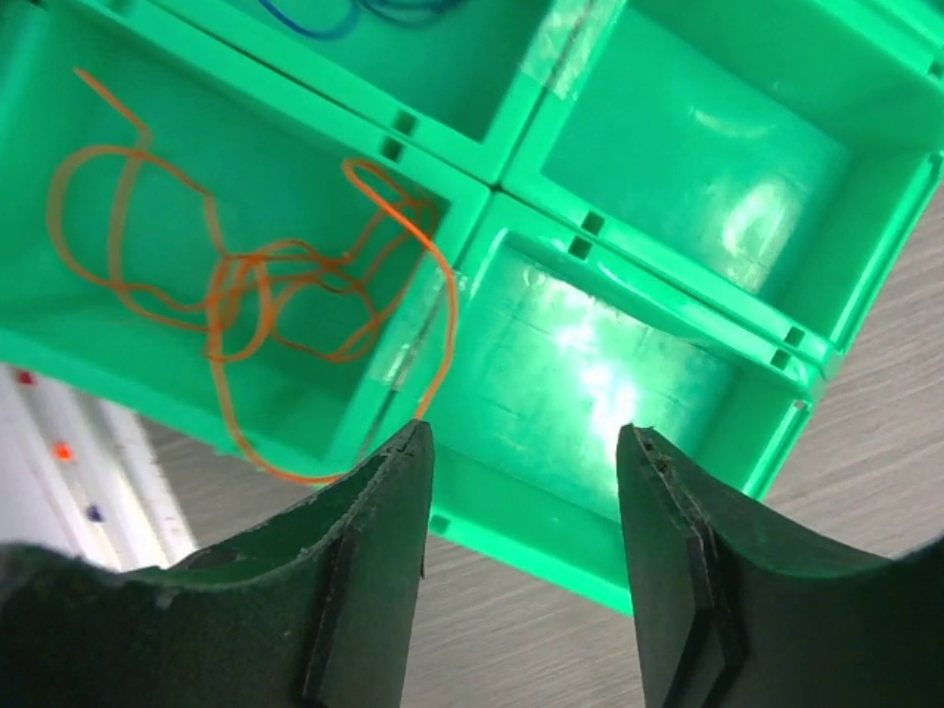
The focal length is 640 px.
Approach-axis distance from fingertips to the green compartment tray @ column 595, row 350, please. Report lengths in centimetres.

11.9cm along the approach axis.

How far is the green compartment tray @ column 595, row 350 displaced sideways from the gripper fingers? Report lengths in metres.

That's 0.028m right.

